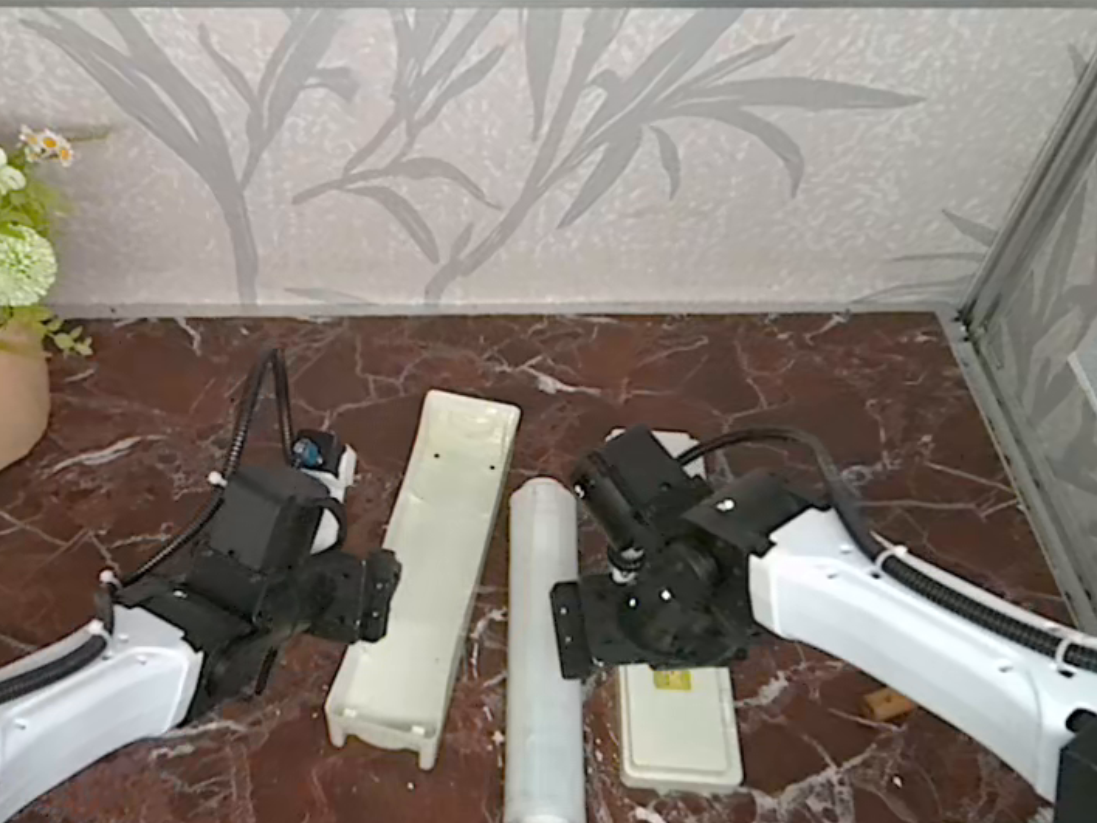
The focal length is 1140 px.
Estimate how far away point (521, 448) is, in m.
1.11
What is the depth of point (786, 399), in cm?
116.2
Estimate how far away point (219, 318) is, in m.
1.24
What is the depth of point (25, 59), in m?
1.04
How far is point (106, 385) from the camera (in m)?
1.18
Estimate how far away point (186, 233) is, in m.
1.21
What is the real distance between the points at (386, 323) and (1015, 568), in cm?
65.0
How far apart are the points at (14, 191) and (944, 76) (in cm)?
84.3
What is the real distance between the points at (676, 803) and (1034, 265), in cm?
69.7
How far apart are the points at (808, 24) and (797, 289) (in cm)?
32.2
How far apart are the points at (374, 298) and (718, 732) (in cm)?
59.4
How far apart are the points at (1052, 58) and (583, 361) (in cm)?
51.1
